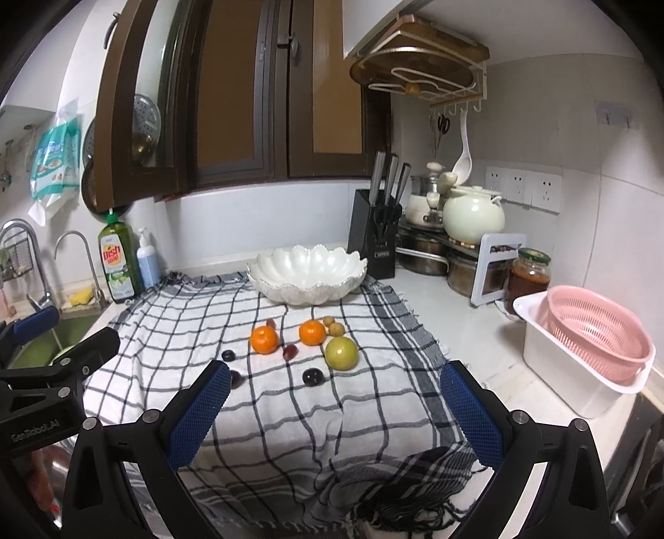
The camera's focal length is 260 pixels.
Would a 10 centimeters slot accommodate the green-yellow fruit near (342,356) widthwise? (yes/no)
=> Yes
distance from camera to the knife block near (374,244), in cm? Leave out the unit.
=> 64.5
Where along the depth axis is the white scalloped bowl near (298,275), counting from the camera, in cm? Leave out the unit.
=> 68.4
